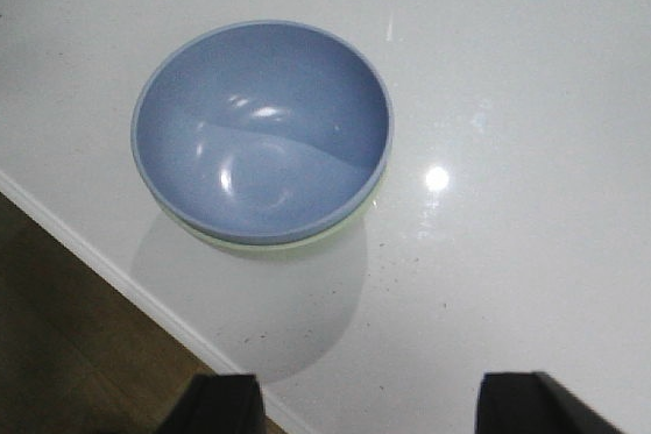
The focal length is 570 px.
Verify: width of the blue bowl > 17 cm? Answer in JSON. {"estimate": false}
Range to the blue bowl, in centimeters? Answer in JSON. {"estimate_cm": 35.9}
